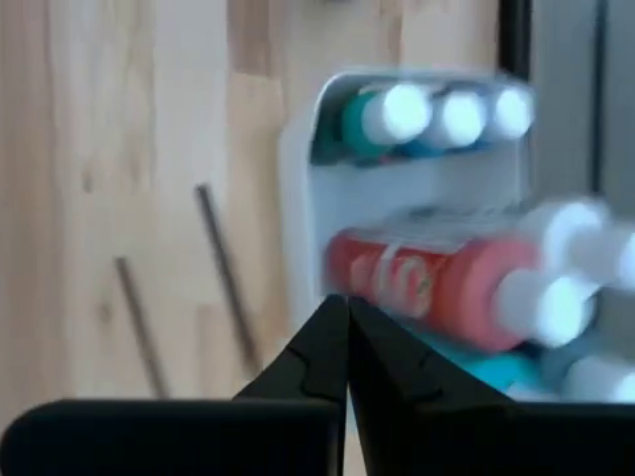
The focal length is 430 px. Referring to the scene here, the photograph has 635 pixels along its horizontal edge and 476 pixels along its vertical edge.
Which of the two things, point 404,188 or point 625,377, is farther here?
point 404,188

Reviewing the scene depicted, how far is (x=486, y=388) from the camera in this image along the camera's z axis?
0.064 m

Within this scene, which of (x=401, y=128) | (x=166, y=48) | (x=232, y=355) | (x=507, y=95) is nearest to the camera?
(x=401, y=128)

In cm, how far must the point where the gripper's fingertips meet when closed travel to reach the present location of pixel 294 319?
19.2

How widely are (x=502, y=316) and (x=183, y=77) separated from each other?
22.2 cm

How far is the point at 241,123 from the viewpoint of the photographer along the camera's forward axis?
0.278 meters

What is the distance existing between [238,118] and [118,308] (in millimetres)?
140

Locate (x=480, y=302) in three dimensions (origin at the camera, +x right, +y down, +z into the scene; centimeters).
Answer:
(6.8, 2.7, 18.0)

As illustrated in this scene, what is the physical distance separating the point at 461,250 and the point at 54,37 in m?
0.243

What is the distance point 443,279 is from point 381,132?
7.6cm

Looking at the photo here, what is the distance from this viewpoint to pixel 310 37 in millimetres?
295

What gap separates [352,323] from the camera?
89 millimetres

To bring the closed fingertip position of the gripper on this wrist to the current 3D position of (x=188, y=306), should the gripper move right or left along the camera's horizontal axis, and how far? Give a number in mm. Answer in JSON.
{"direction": "left", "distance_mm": 89}

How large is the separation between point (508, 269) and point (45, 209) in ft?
0.787

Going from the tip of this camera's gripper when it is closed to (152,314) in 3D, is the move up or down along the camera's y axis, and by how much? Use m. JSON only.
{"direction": "down", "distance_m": 0.028}

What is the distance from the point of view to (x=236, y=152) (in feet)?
0.910

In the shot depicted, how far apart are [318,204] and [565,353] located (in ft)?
0.556

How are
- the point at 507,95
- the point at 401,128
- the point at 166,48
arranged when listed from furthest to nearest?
1. the point at 166,48
2. the point at 507,95
3. the point at 401,128

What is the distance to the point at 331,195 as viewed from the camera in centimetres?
30.4

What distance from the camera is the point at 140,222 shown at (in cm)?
25.6

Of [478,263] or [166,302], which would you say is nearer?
[478,263]

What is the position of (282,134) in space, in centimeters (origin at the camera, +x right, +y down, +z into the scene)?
(-2.3, -6.7, 27.9)

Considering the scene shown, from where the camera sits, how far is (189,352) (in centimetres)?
27.1

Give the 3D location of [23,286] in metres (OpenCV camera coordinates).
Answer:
(-0.163, 0.027, 0.232)

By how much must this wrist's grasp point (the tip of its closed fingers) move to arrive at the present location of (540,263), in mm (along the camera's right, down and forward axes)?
(93, -7, 87)

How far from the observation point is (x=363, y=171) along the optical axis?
31.2 cm

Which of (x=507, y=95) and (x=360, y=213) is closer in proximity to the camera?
(x=507, y=95)
